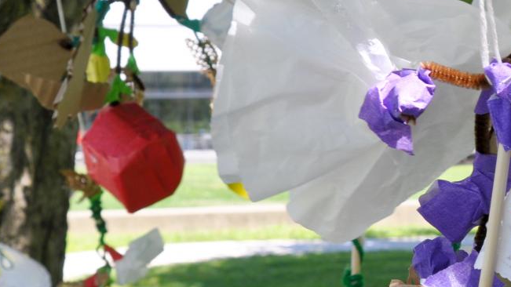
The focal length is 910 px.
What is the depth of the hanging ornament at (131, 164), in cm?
129.2
